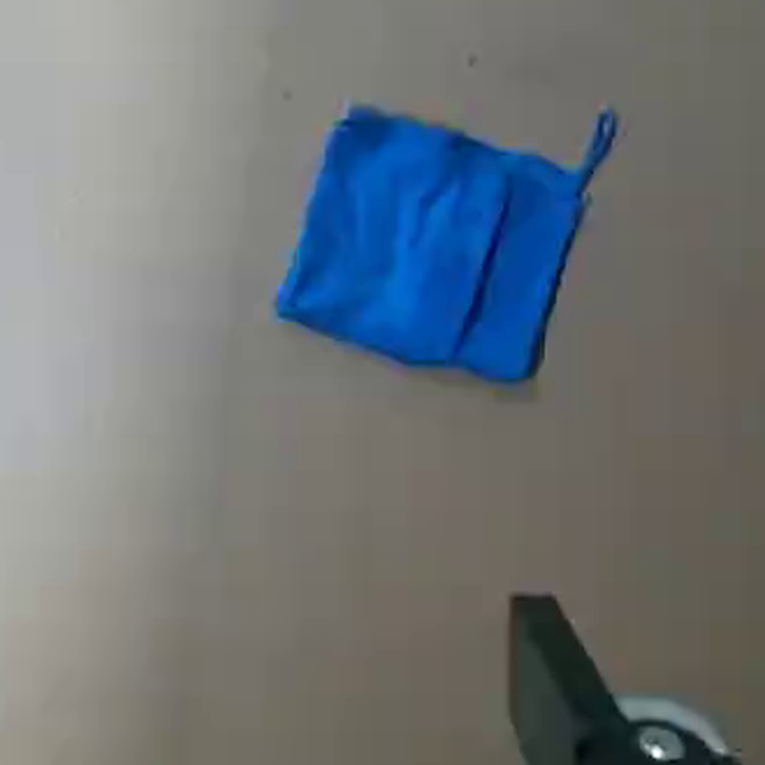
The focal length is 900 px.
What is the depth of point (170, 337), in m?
0.607
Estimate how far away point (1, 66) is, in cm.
59.4
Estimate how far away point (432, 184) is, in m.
0.581
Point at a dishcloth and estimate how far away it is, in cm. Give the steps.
Pixel: (436, 239)
Opposite edges: (317, 174), (565, 257)
Size in pixels = sqrt((565 - 317)^2 + (257 - 174)^2) = 262 px
Real size: about 17.1 cm
Distance from the camera = focal length * real size / size in pixels = 900 * 17.1 / 262 = 58.7 cm
